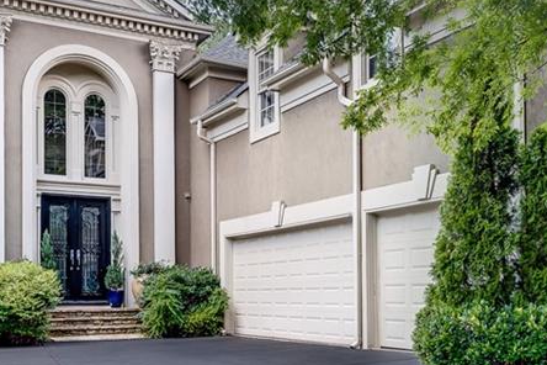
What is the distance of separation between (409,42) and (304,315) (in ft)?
21.8

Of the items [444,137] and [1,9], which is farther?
[1,9]

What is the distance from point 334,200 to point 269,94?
10.4 ft

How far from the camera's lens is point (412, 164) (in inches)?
414

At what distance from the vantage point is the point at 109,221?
17101 millimetres

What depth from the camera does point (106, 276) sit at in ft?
53.6

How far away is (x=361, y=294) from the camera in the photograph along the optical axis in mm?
11550

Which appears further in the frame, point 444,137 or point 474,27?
point 444,137

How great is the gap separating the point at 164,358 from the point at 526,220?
5.46m

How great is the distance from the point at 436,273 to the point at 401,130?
107 inches

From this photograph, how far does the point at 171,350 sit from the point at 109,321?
12.1ft

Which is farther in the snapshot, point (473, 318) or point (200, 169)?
point (200, 169)

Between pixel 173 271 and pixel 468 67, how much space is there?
1063 cm

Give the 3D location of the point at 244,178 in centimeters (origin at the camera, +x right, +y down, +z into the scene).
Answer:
(-59, -9, 1538)

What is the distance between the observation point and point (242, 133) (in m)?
15.6

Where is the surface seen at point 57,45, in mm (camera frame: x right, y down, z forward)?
(-4702, -2987, 16315)

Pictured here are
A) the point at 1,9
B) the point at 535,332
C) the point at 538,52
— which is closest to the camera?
the point at 538,52

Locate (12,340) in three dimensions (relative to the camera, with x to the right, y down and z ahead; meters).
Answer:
(-4.47, 2.70, 12.98)

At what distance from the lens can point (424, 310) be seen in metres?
8.44

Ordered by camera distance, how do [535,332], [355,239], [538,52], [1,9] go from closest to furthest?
1. [538,52]
2. [535,332]
3. [355,239]
4. [1,9]

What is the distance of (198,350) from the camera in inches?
473

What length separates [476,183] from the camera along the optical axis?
27.8ft

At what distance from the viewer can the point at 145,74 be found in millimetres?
17360
